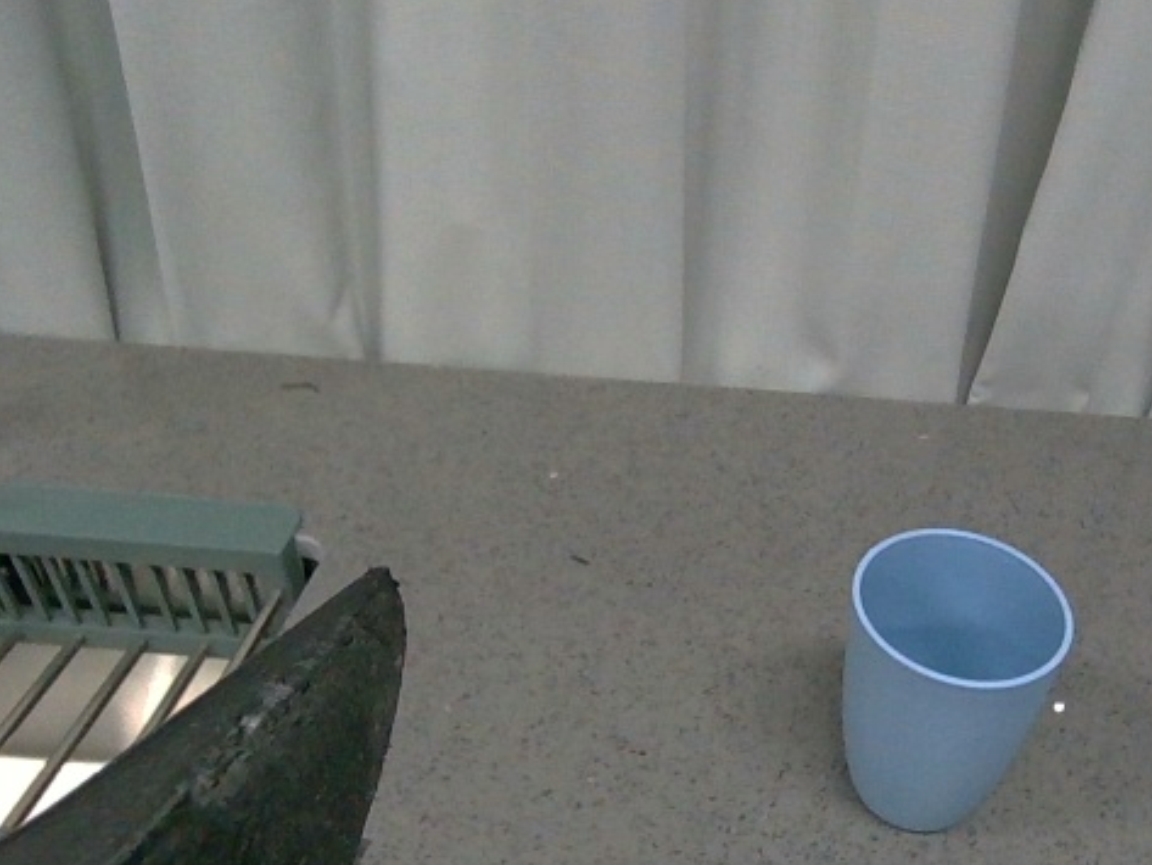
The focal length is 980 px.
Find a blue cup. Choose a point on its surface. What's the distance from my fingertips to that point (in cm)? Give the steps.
Where the fingertips would meet: at (811, 603), depth ≈ 10.2 cm
Blue cup: at (960, 642), depth ≈ 40.0 cm
Ahead = object depth - fingertip depth = 40.0 - 10.2 = 29.8 cm
Right of the fingertips ≈ 9.2 cm
Down from the fingertips ≈ 7.0 cm
Total distance = √(ahead² + right² + down²) = √(29.8² + 9.2² + 7.0²) = 32.0 cm
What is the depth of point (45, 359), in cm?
65.3
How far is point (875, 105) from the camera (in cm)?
54.7
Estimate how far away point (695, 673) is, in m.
0.452
